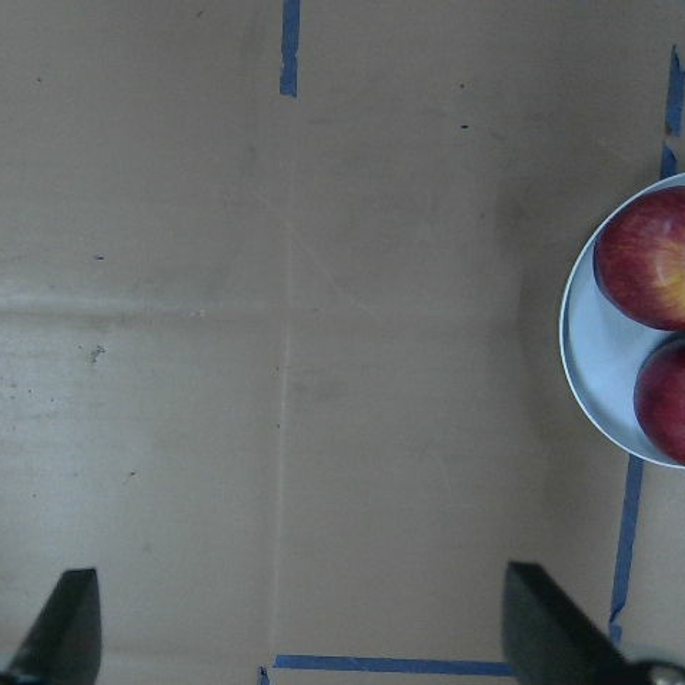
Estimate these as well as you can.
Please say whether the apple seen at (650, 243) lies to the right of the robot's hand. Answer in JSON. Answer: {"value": true}
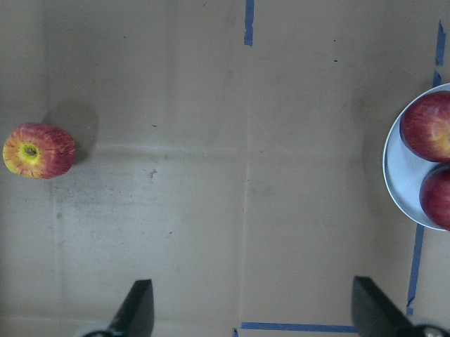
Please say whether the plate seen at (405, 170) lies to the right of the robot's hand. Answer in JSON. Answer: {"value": true}
